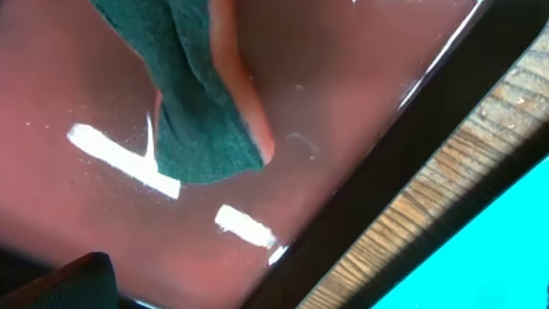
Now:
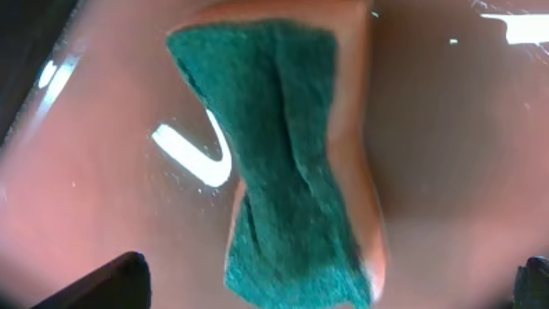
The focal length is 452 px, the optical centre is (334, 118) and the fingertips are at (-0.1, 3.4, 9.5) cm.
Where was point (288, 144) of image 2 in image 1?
[184, 56]
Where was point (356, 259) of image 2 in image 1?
[248, 135]
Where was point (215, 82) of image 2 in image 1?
[125, 16]
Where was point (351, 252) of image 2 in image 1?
[243, 131]
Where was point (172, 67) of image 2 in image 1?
[92, 10]
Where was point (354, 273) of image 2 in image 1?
[247, 145]
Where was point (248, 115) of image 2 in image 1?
[152, 36]
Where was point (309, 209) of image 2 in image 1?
[207, 103]
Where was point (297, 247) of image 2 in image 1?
[203, 129]
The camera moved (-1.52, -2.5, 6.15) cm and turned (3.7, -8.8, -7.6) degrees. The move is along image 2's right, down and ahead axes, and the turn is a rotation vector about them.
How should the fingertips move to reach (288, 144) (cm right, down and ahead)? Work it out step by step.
Same point in image 1: (184, 56)
Lens distortion: small
Without the rotation = (184, 56) rotated by (-3.7, 8.8, 7.6) degrees = (266, 73)
Disparity in y = 73 − 144 = -71 px
Pixels from centre = 73 − 118 = -45 px
Depth = (focal length × move down − pixels from centre × move ahead) ÷ disparity = (452 × (-2.5) − (-45) × 6.15) ÷ (-71) = (-1130 − (-276.75)) ÷ (-71) = -853.25 ÷ (-71) = 12.0 cm
Right of the camera = (x − centre x) × depth ÷ focal length = (288 − 334) × 12.0 ÷ 452 = -1.2 cm
Down from the camera = (y − centre y) × depth ÷ focal length = (144 − 118) × 12.0 ÷ 452 = 0.7 cm
Offset = (right, down, depth) − fingertips = (-1.2, 0.7, 12.0) − (-0.1, 3.4, 9.5) = (-1.1, -2.7, 2.5) cm
Is that point where the fingertips would close? no
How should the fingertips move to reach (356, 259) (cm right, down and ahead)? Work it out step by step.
Same point in image 1: (248, 135)
Lens distortion: small
Without the rotation = (248, 135) rotated by (-3.7, 8.8, 7.6) degrees = (315, 157)
Disparity in y = 157 − 259 = -102 px
Pixels from centre = 157 − 118 = 39 px
Depth = (focal length × move down − pixels from centre × move ahead) ÷ disparity = (452 × (-2.5) − 39 × 6.15) ÷ (-102) = (-1130 − 239.85) ÷ (-102) = -1369.85 ÷ (-102) = 13.4 cm
Right of the camera = (x − centre x) × depth ÷ focal length = (356 − 334) × 13.4 ÷ 452 = 0.7 cm
Down from the camera = (y − centre y) × depth ÷ focal length = (259 − 118) × 13.4 ÷ 452 = 4.2 cm
Offset = (right, down, depth) − fingertips = (0.7, 4.2, 13.4) − (-0.1, 3.4, 9.5) = (0.8, 0.8, 3.9) cm
Is that point where the fingertips would close? no
